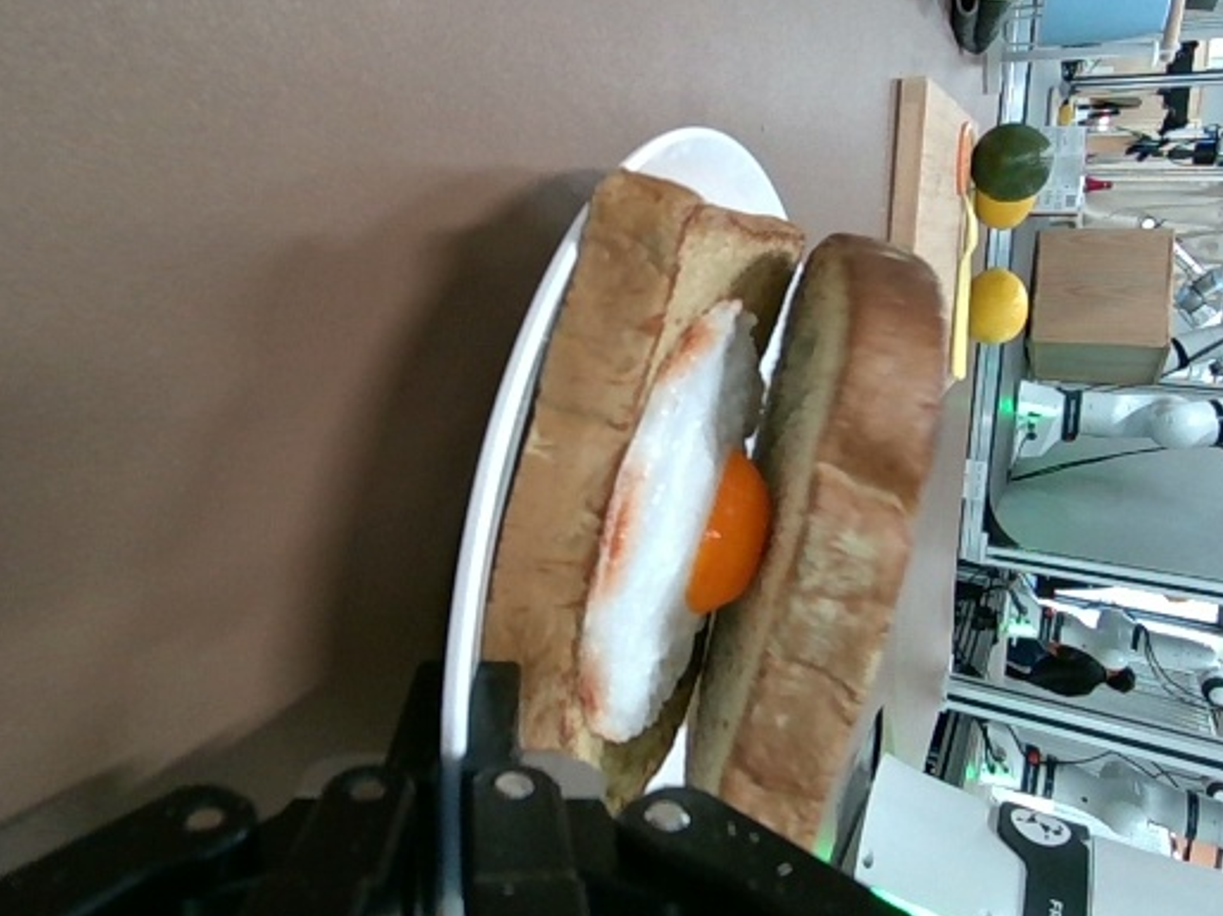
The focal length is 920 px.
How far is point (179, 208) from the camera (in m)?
0.124
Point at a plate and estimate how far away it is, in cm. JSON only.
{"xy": [707, 160], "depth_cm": 20.2}
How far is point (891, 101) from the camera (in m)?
0.556
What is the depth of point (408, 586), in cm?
17.6
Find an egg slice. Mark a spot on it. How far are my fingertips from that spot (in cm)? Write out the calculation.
Where the fingertips would meet: at (464, 715), depth ≈ 16.4 cm
Egg slice: at (700, 410), depth ≈ 16.5 cm
Forward = object depth - fingertip depth = 16.5 - 16.4 = 0.1 cm
Right of the fingertips ≈ 4.2 cm
Down from the fingertips ≈ -5.5 cm
Straight-line distance = sqrt(forward^2 + right^2 + down^2) = sqrt(0.1^2 + 4.2^2 + (-5.5)^2) = 6.9 cm
